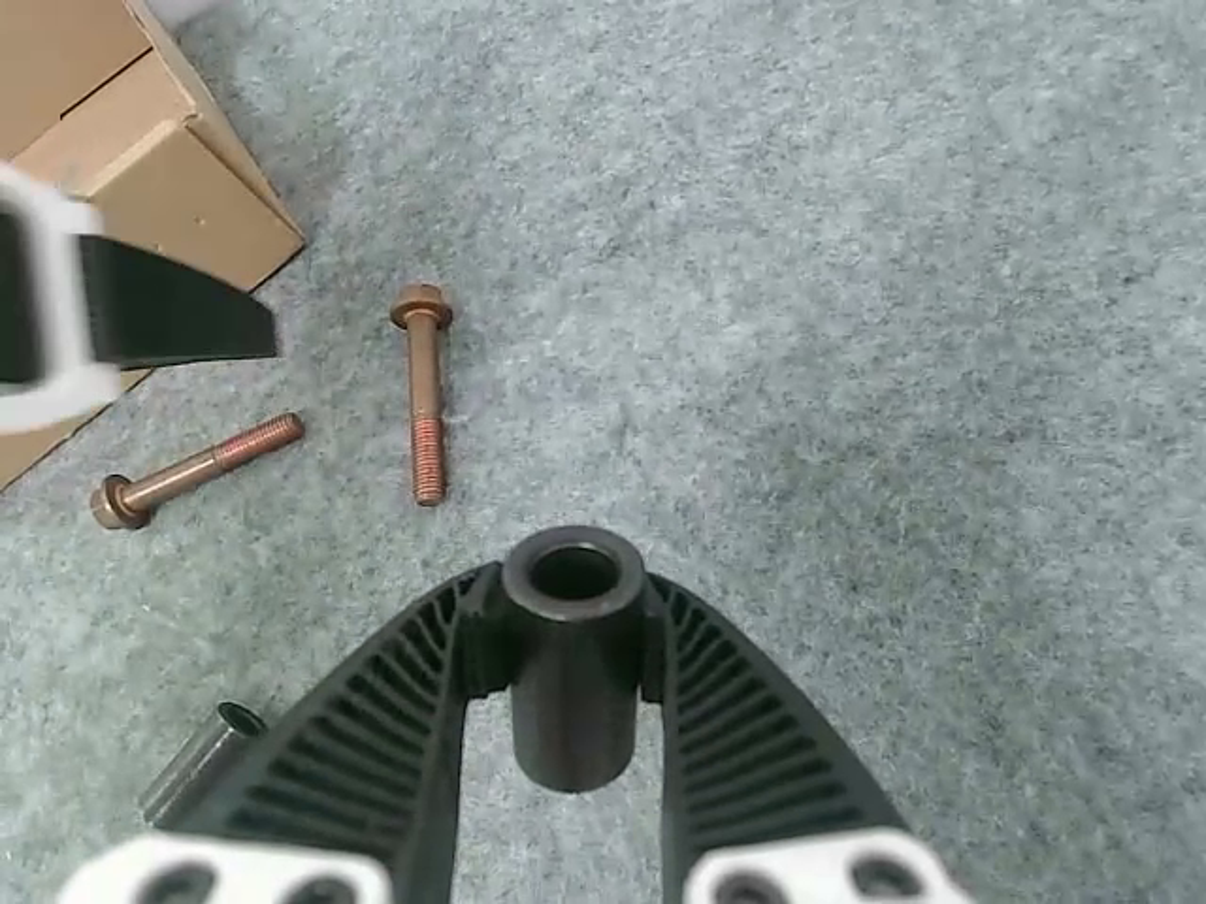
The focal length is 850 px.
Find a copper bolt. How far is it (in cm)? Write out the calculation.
Pixel: (123, 503)
Opposite edges: (92, 513), (293, 442)
Size in the image = sqrt((293 - 92)**2 + (513 - 442)**2) = 213 px
Physical size ~ 6.9 cm
Distance from the camera = focal length * physical size / size in the image = 850 * 6.9 / 213 = 27.5 cm
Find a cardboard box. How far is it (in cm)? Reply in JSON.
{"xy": [147, 149], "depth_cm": 27.0}
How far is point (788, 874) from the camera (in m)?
0.073
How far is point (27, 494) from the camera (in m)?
0.324
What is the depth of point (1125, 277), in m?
0.233
